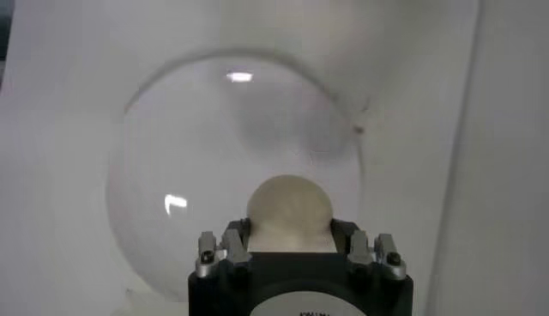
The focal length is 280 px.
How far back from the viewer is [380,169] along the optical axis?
1.239 ft

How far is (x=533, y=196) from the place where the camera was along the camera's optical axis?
0.404m

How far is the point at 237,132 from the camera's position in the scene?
346mm

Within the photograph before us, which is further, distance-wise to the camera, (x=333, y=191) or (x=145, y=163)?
(x=333, y=191)

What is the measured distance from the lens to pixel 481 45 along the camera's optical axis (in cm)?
38.8

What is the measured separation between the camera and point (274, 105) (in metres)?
0.349

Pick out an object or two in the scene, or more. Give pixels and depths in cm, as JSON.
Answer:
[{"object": "plate", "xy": [171, 173], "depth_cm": 33.5}]

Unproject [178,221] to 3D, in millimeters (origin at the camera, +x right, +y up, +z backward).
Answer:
(-120, -75, -341)

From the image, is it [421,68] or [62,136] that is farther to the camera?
[421,68]

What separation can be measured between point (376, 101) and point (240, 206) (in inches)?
8.83

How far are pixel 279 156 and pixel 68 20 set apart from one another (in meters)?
0.290

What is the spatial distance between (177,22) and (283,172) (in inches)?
8.73

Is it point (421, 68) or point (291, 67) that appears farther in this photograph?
point (421, 68)

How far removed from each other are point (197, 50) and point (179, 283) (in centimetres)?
28.1

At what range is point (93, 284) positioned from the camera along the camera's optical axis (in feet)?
1.107

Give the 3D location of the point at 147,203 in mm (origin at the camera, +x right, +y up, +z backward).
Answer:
(-153, -52, -330)

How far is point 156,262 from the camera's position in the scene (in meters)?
0.341

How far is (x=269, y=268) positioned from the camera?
15.3 cm
